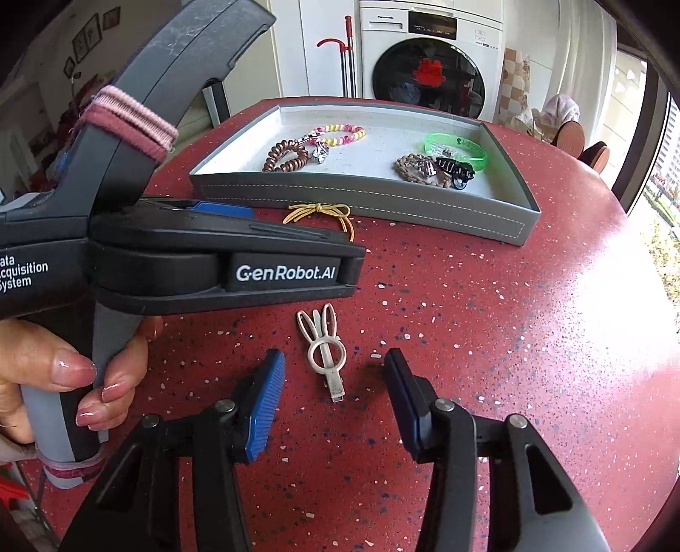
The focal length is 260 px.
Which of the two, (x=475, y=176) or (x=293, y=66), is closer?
(x=475, y=176)

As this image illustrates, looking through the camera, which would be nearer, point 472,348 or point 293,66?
point 472,348

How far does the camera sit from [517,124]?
2.073 feet

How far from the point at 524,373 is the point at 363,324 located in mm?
101

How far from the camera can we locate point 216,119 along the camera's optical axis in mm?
905

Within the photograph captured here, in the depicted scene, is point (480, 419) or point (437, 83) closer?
point (480, 419)

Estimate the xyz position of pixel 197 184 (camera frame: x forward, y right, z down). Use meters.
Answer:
(0.197, -0.120, -0.093)

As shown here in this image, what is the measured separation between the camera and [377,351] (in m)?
0.13

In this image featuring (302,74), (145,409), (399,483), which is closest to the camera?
(399,483)

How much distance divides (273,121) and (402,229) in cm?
26.5

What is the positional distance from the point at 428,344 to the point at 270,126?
0.33 meters

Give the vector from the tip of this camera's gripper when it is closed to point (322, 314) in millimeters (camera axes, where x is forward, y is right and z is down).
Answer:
(16, -7, -23)

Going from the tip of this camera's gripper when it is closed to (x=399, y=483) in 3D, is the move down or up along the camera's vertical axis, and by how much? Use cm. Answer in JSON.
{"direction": "down", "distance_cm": 5.2}

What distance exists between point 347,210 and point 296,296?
12.0 cm

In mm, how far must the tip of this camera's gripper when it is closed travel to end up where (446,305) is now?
73

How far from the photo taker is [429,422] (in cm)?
6.9

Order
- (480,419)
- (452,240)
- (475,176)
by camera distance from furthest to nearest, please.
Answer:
(475,176) > (452,240) > (480,419)

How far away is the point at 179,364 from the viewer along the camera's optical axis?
0.434ft

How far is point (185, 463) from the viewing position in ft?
0.32

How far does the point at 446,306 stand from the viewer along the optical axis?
14.5 cm

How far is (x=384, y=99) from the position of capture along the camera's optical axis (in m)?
0.93

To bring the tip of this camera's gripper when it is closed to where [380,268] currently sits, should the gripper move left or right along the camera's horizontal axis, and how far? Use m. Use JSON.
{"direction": "right", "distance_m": 0.029}

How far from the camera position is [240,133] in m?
0.25

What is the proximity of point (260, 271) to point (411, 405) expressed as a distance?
0.206ft

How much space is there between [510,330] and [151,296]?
0.17 meters

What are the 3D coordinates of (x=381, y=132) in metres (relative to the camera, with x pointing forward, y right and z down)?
(0.284, 0.061, -0.200)

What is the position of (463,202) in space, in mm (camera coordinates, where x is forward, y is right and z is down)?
(155, 89, -59)
